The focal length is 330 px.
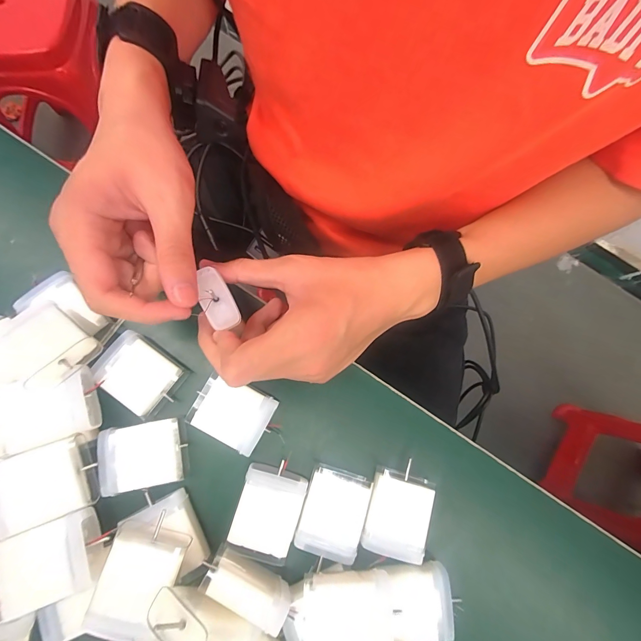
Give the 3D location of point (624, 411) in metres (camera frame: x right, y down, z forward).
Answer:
(0.908, 0.271, 0.990)

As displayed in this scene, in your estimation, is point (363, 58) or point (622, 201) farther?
point (622, 201)

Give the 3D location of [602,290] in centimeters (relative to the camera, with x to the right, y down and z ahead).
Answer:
(90.9, -9.8, 106.9)

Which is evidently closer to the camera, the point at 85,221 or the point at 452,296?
the point at 85,221

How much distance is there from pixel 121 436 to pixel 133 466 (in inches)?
0.84

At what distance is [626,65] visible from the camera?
0.498 feet

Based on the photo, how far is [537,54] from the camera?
0.169 metres

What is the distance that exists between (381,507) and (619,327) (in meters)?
1.230

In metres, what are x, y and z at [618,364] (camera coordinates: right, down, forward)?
(0.928, 0.137, 1.032)

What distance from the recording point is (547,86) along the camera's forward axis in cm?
17.3

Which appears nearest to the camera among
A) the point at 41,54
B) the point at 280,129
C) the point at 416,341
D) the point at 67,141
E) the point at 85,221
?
the point at 85,221

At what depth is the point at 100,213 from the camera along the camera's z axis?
178mm

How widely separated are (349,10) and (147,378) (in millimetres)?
260

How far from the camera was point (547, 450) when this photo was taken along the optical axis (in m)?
0.925

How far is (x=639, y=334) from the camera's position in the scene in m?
1.048

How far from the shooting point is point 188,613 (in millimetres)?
172

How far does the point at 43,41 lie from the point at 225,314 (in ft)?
2.844

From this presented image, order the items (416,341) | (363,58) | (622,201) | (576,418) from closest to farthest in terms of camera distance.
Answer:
(363,58) < (622,201) < (416,341) < (576,418)

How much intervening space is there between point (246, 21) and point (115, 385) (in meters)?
0.286

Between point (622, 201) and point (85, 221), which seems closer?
point (85, 221)

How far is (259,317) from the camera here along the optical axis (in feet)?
0.781

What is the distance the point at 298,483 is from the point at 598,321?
4.056 feet

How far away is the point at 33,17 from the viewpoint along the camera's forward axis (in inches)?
25.90
